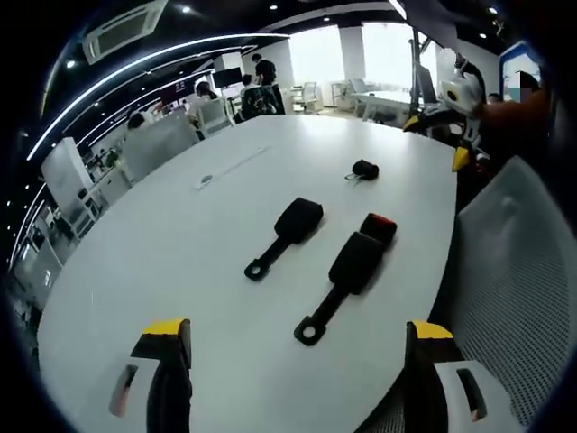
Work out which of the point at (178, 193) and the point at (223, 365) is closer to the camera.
The point at (223, 365).

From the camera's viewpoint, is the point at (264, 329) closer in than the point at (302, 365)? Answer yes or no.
No.

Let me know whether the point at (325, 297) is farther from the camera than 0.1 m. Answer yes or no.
Yes.

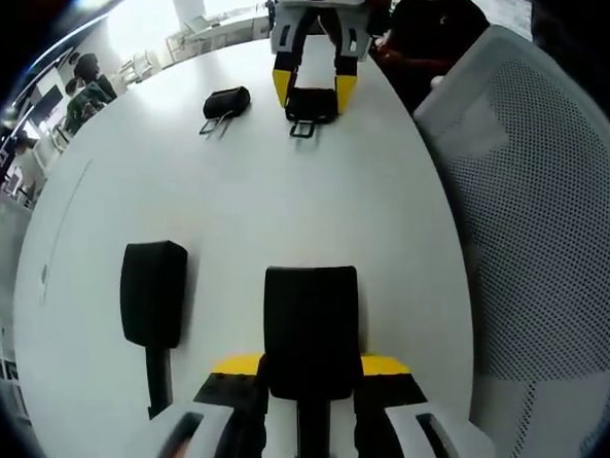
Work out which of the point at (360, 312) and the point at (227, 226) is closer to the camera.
The point at (360, 312).

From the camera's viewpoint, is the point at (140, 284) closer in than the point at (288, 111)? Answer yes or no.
Yes.

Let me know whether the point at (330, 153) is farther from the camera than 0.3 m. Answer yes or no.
No.

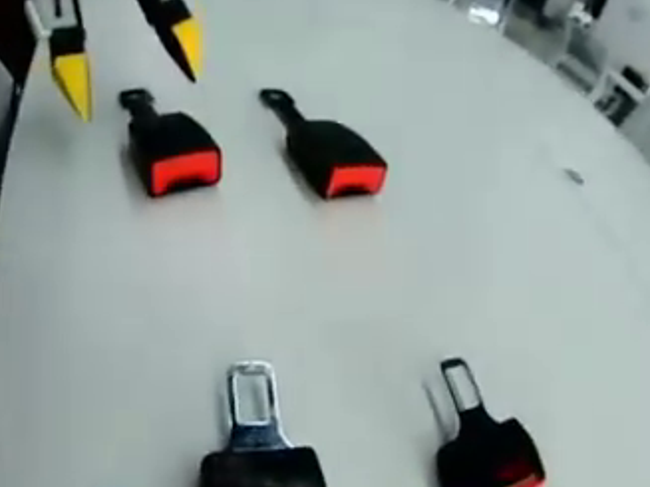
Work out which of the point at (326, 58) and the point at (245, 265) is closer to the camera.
The point at (245, 265).

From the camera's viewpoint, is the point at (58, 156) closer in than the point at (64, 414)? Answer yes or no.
No.

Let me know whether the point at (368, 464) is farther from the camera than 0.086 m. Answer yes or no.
Yes.

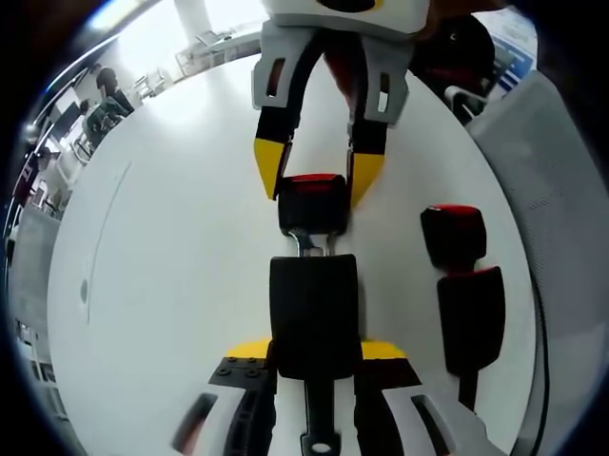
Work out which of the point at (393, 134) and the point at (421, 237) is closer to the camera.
The point at (421, 237).

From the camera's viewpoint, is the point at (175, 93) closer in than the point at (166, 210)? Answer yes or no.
No.

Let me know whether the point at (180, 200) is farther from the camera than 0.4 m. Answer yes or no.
No.

